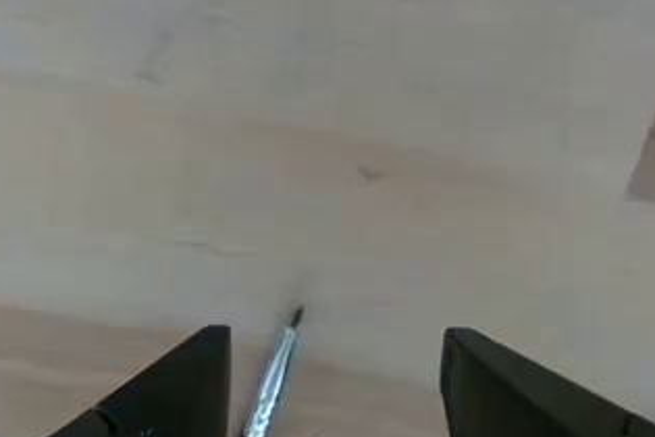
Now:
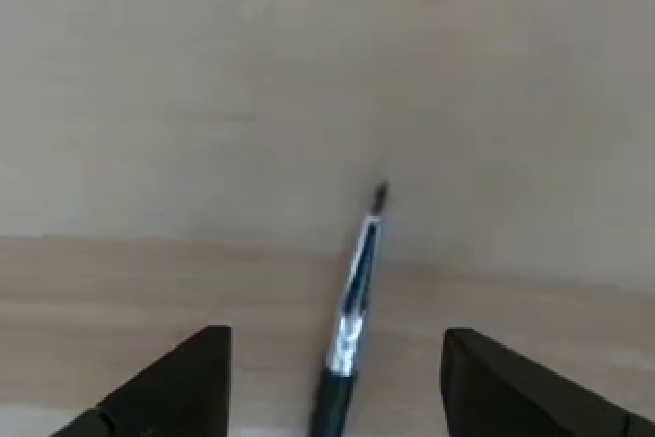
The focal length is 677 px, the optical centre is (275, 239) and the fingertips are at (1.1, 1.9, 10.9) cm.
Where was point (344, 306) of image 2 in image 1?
[262, 390]
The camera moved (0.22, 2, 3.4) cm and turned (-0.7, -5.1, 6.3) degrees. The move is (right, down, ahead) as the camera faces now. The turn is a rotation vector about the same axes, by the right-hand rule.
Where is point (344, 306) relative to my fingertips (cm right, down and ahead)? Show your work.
Same point in image 1: (262, 390)
Lens distortion: small
With the camera's turn undone = (262, 390) rotated by (0.7, 5.1, -6.3) degrees = (338, 379)
Parallax in y = 379 − 306 = 73 px
Pixels from centre = 379 − 239 = 140 px
Depth = (focal length × move down − pixels from centre × move ahead) / parallax = (677 × 2 − 140 × 3.4) / 73 = (1354 − 476) / 73 = 878 / 73 = 12.0 cm
Right of the camera = (x − centre x) × depth / focal length = (344 − 275) × 12.0 / 677 = 1.2 cm
Down from the camera = (y − centre y) × depth / focal length = (306 − 239) × 12.0 / 677 = 1.2 cm
From the fingertips = (right, down, depth) − fingertips = (1.2, 1.2, 12.0) − (1.1, 1.9, 10.9) = (0.1, -0.7, 1.1) cm
Is that point where the fingertips would close? maybe
